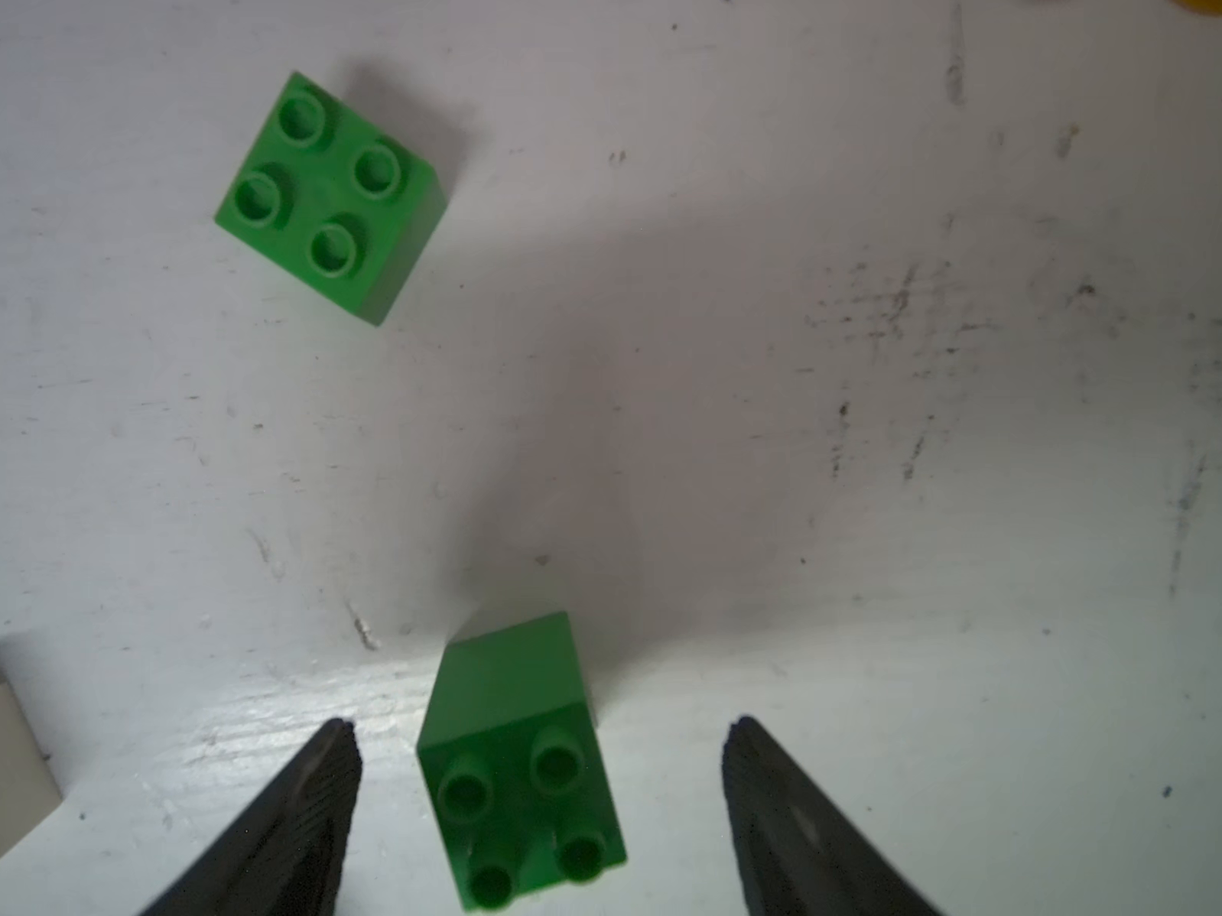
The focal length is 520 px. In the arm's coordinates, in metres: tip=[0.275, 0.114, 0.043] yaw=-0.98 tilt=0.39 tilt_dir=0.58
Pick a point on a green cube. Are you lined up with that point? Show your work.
Green cube: at (520, 761)
Spot straight below the gripper: (544, 745)
Offset right in the picture ≈ -0.004 m
Offset up in the picture ≈ 0.001 m
Picture right, in the arm's axes = (cos(yaw), sin(yaw)) = (cos(-0.98), sin(-0.98)) = (0.557, -0.830)
Picture up, in the arm's axes = (-sin(yaw), cos(yaw)) = (0.830, 0.557)
Move = offset right * picture right + offset up * picture up = -0.004 * (0.557, -0.830) + 0.001 * (0.830, 0.557) = (-0.001, 0.004) m
Goal = tip + move = (0.275, 0.114) + (-0.001, 0.004) = (0.274, 0.118) m
Length of the move = sqrt((-0.001)^2 + 0.004^2) = 0.004 m
Lined up (within 0.02 m)? 0.004 < 0.02, so yes
